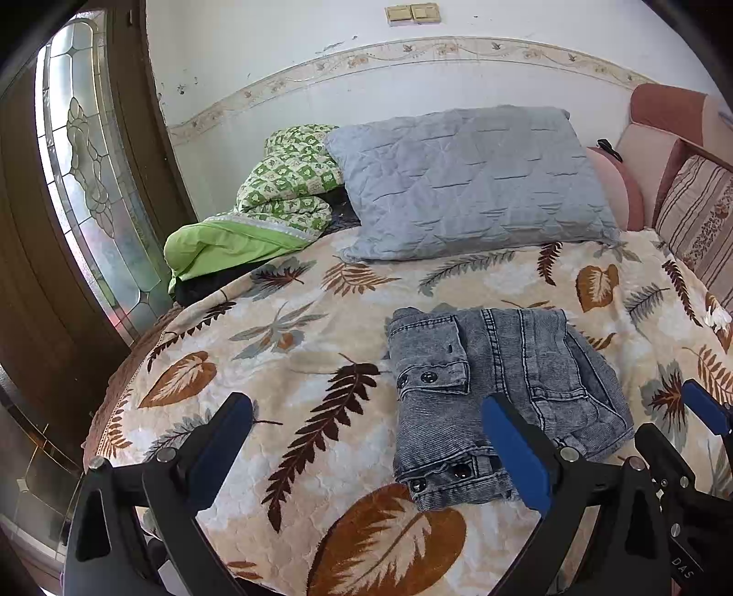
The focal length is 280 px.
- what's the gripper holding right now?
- nothing
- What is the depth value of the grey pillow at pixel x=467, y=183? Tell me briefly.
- Roughly 20.2 in from the viewpoint.
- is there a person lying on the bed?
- no, nobody's on it
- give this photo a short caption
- folded denim on a leaf-print bed
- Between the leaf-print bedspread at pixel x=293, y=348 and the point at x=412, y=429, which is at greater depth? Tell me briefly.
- That's the leaf-print bedspread at pixel x=293, y=348.
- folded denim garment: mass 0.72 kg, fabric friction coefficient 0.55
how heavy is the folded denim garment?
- 0.72 kg
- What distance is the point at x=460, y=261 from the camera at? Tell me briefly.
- 20.9 in from the camera.
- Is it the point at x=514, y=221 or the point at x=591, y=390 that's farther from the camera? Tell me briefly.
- The point at x=514, y=221 is the farther one.
